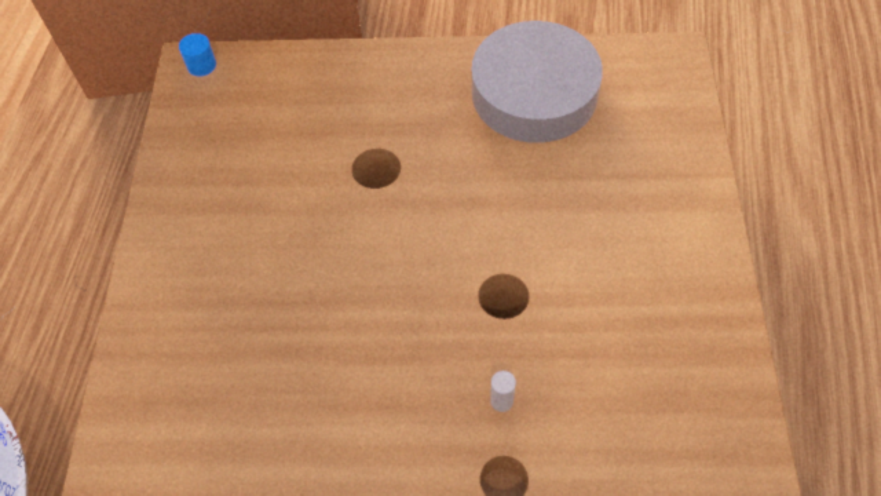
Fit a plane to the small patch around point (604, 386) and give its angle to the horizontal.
0 deg
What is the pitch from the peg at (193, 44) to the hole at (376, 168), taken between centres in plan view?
2.8 in
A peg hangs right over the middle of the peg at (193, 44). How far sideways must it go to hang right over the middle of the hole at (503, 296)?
4.9 in
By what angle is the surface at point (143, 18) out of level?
90 deg
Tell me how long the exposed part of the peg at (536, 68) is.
0.4 in
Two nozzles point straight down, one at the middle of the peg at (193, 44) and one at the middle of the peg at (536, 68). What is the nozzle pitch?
4.1 in
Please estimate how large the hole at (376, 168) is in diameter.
0.6 in
